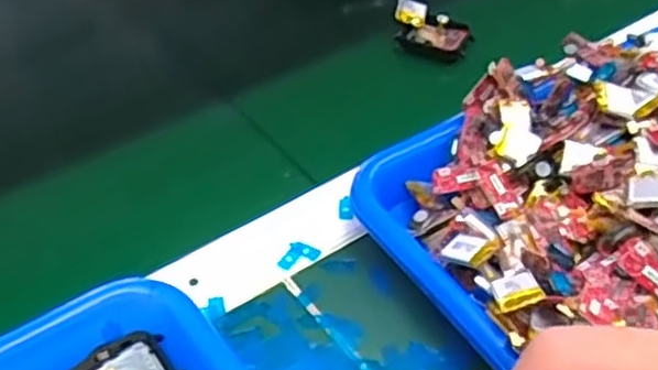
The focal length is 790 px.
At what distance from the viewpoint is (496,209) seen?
0.385 meters

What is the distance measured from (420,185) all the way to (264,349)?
117 mm

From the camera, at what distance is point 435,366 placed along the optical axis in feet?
1.172

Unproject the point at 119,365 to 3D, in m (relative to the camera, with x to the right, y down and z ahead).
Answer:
(-0.091, 0.078, 0.344)

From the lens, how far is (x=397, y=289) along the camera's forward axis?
38.9cm

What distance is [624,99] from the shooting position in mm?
397

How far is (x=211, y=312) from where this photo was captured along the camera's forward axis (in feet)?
1.233

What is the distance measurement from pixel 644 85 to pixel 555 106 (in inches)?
1.93

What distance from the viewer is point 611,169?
1.234ft

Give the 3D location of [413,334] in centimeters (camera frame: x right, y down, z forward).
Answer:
(4.0, 7.1, 37.1)

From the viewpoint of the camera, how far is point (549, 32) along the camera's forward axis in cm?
149.2

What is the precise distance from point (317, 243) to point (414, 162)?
0.067 metres

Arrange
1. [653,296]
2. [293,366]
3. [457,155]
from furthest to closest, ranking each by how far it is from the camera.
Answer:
1. [457,155]
2. [293,366]
3. [653,296]

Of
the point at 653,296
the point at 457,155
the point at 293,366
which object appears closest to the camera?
the point at 653,296

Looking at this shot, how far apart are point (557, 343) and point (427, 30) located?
14.42 inches

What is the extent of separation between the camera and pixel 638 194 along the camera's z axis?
14.36 inches

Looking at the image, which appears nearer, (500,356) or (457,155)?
(500,356)

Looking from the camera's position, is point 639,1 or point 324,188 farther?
point 639,1

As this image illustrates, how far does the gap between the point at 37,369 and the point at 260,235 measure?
5.02 inches

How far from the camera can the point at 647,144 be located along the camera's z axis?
0.386 metres

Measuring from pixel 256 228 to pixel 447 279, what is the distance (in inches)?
4.47

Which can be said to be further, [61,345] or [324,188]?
[324,188]

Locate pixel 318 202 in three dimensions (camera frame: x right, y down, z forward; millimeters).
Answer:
(-6, 9, 430)
